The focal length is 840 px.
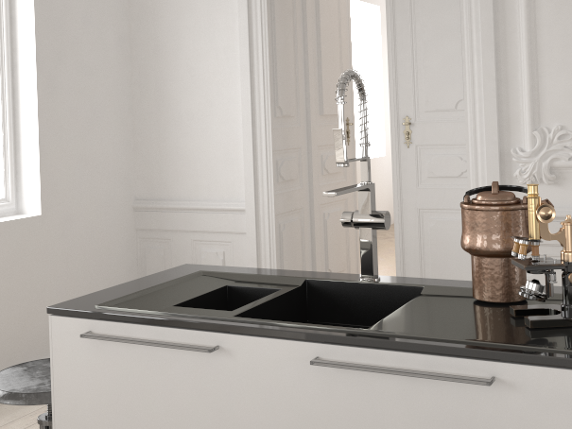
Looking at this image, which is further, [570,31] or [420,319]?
[570,31]

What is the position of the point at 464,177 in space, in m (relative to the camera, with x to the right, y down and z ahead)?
(1.10, -0.23, 5.16)

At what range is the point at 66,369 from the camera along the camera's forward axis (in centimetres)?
214

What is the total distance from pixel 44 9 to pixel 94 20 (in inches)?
17.3

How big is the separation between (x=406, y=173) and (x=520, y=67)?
1.19 m

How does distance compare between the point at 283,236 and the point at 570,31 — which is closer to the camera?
the point at 570,31

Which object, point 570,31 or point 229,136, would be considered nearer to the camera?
point 570,31

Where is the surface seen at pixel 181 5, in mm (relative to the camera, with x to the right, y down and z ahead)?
(-681, -1352, 5288)

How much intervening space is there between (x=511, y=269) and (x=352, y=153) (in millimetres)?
4164

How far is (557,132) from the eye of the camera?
4333 millimetres

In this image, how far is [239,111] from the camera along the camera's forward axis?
5.19 m

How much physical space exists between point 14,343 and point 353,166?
2.67 metres

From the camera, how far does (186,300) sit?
2206 mm

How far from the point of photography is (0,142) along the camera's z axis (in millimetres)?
4796

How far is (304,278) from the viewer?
7.79ft

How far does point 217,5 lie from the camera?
516cm

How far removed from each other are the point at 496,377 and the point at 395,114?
3.79 meters

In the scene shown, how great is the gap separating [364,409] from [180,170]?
12.5ft

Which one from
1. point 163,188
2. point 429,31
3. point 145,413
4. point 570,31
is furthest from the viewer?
point 163,188

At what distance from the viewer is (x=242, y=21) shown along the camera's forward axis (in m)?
5.05

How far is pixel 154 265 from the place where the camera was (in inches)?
220

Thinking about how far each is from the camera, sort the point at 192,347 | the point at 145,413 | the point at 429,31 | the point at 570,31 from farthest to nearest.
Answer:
the point at 429,31 → the point at 570,31 → the point at 145,413 → the point at 192,347

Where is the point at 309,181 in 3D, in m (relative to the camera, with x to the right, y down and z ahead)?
(0.16, -0.22, 5.68)
